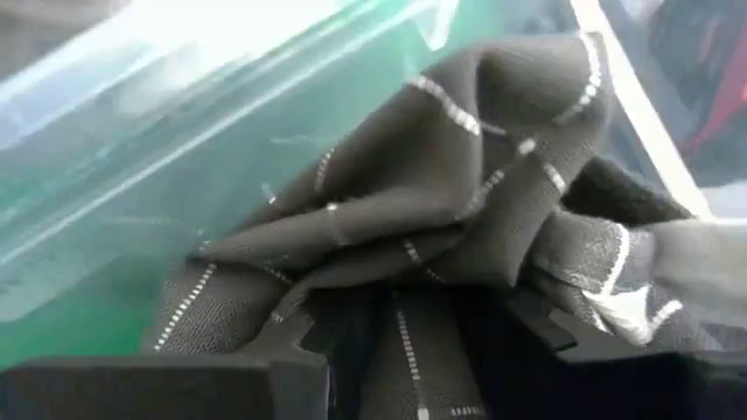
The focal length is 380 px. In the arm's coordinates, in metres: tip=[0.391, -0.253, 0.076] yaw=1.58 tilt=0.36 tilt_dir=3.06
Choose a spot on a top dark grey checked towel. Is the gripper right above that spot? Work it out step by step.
Top dark grey checked towel: pixel (407, 268)
Spot straight below the gripper: (414, 276)
Gap right in the image ≈ -0.005 m
Gap up in the image ≈ 0.006 m
Image right, in the arm's axes = (cos(yaw), sin(yaw)) = (cos(1.58), sin(1.58)) = (-0.009, 1.000)
Image up, in the arm's axes = (-sin(yaw), cos(yaw)) = (-1.000, -0.009)
Move = gap right · image right + gap up · image up = -0.005 · (-0.009, 1.000) + 0.006 · (-1.000, -0.009) = (-0.006, -0.005) m
Target = tip + move = (0.391, -0.253) + (-0.006, -0.005) = (0.385, -0.258) m
Distance to move = √((-0.006)² + (-0.005)²) = 0.008 m
Lined up (within 0.02 m)? 0.008 < 0.02, so yes
